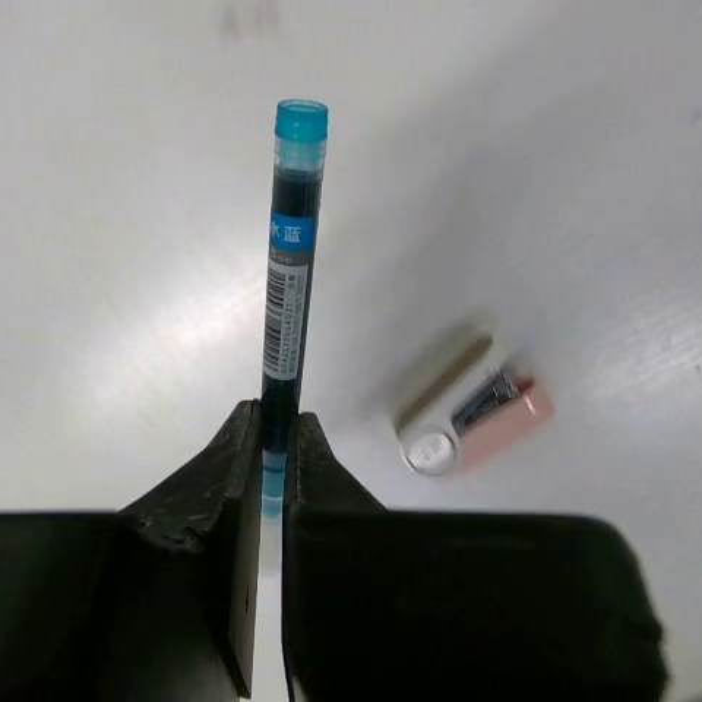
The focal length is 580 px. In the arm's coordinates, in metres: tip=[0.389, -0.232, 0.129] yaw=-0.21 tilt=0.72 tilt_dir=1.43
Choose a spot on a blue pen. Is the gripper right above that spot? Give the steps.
Blue pen: pixel (299, 117)
Spot straight below the gripper: (305, 351)
Gap right in the picture ≈ 0.008 m
Gap up in the picture ≈ 0.066 m
Picture right, in the arm's axes = (cos(yaw), sin(yaw)) = (cos(-0.21), sin(-0.21)) = (0.978, -0.208)
Picture up, in the arm's axes = (-sin(yaw), cos(yaw)) = (0.208, 0.978)
Move = gap right × picture right + gap up × picture up = 0.008 × (0.978, -0.208) + 0.066 × (0.208, 0.978) = (0.022, 0.063) m
Target = tip + move = (0.389, -0.232) + (0.022, 0.063) = (0.411, -0.169) m
Distance to move = √(0.022² + 0.063²) = 0.067 m
Lined up (within 0.02 m)? 0.067 ≥ 0.02, so no
